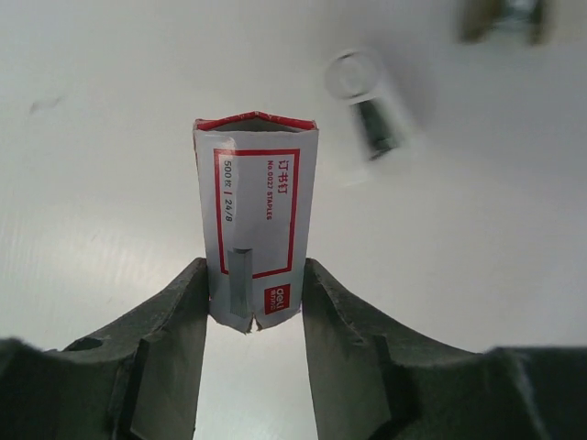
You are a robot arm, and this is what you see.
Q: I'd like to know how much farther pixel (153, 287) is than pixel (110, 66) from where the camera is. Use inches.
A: 1.4
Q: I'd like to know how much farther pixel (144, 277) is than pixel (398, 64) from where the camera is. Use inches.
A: 1.3
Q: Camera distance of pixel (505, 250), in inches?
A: 9.7
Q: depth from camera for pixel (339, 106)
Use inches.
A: 8.8
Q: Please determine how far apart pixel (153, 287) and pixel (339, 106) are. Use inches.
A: 6.4
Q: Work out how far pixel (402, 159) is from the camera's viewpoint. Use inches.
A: 9.1
